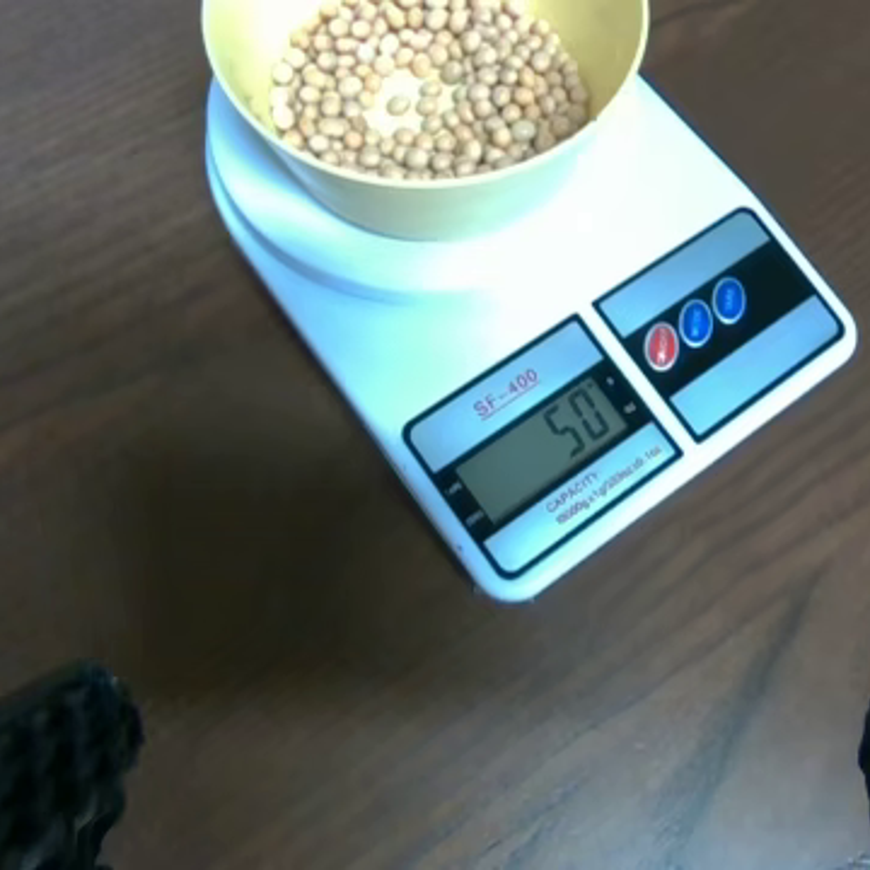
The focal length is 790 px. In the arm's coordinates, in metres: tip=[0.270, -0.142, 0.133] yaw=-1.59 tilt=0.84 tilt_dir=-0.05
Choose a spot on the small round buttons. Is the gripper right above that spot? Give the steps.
Small round buttons: pixel (694, 317)
Spot straight below the gripper: (481, 735)
Error right in the picture ≈ 0.066 m
Error up in the picture ≈ 0.126 m
Picture right, in the arm's axes = (cos(yaw), sin(yaw)) = (cos(-1.59), sin(-1.59)) = (-0.019, -1.000)
Picture up, in the arm's axes = (-sin(yaw), cos(yaw)) = (1.000, -0.019)
Move = error right · picture right + error up · picture up = 0.066 · (-0.019, -1.000) + 0.126 · (1.000, -0.019) = (0.125, -0.068) m
New position = tip + move = (0.270, -0.142) + (0.125, -0.068) = (0.395, -0.210) m
Distance to move = √(0.125² + (-0.068)²) = 0.142 m
Lined up (within 0.02 m)? 0.142 ≥ 0.02, so no
